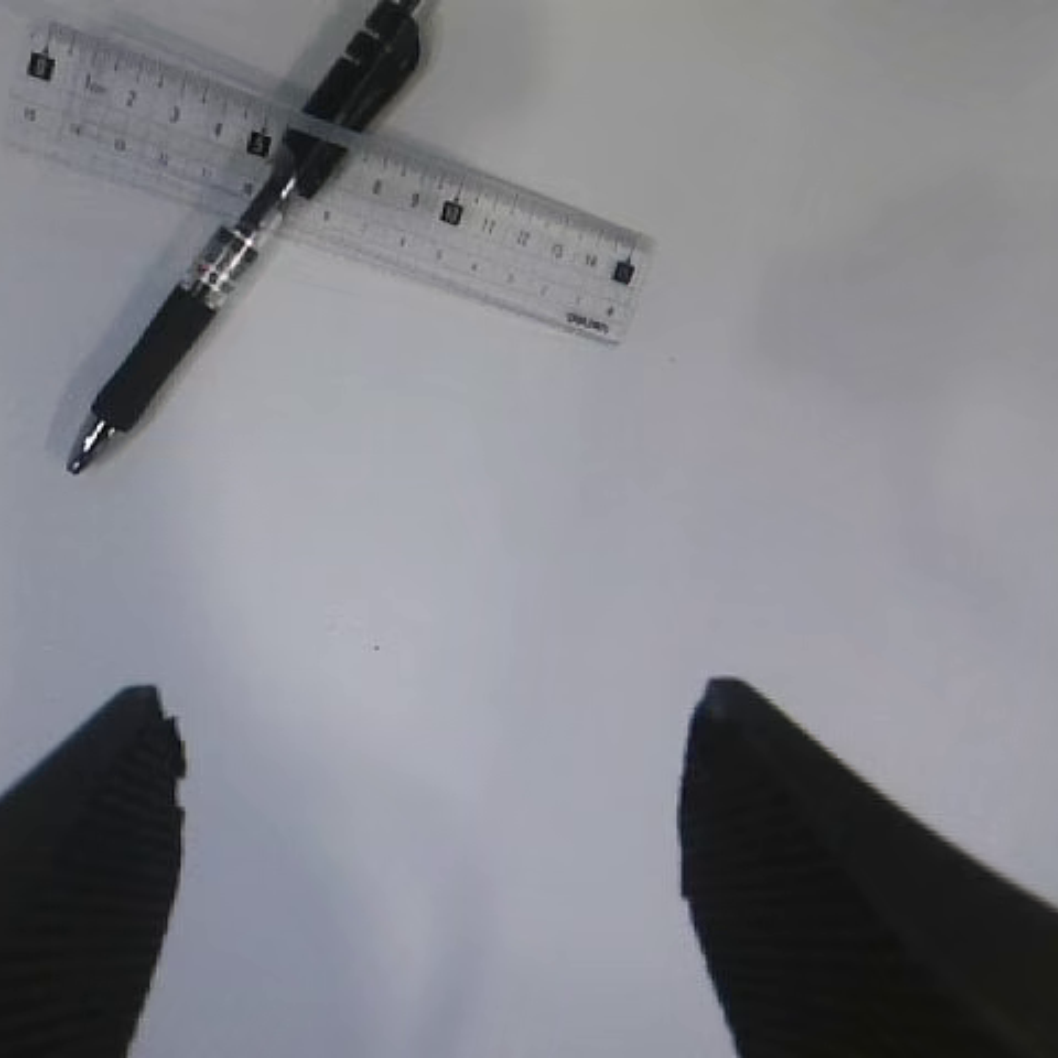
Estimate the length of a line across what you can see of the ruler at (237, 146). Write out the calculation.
Actual span ≈ 16.1 cm
Opposite edges: (9, 71), (643, 282)
Span in pixels = √((643 - 9)² + (282 - 71)²) = 668 px
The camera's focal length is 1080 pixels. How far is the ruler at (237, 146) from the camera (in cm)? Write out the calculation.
Depth = focal length × actual span / span in pixels = 1080 × 16.1 / 668 = 26.0 cm
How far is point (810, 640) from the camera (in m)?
0.317
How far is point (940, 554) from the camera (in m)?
0.317
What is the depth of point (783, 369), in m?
0.300
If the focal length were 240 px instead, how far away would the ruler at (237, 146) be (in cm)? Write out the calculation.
Depth = focal length × actual span / span in pixels = 240 × 16.1 / 668 = 5.8 cm
